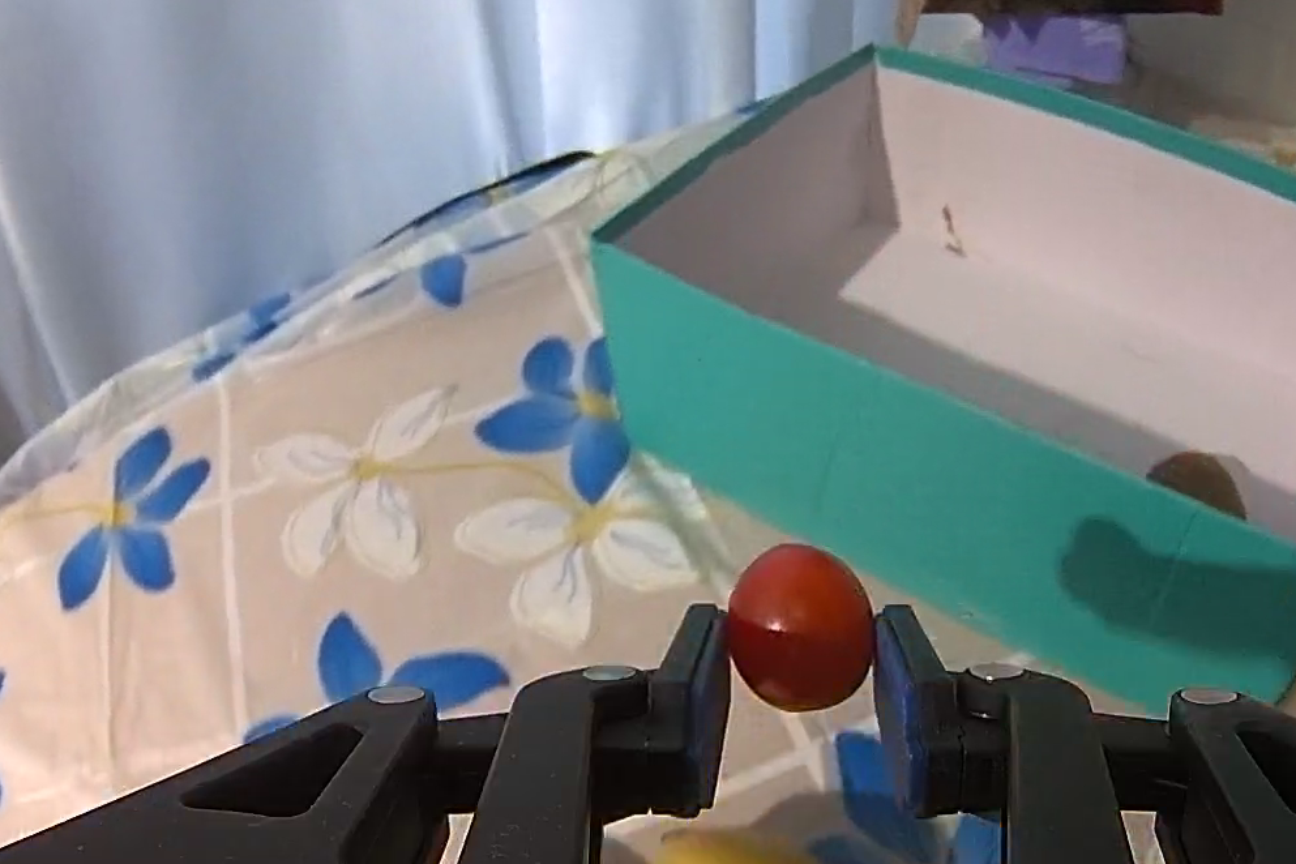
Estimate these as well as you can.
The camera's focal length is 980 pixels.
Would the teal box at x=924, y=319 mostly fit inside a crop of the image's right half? Yes
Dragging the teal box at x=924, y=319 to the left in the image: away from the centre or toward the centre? Toward the centre
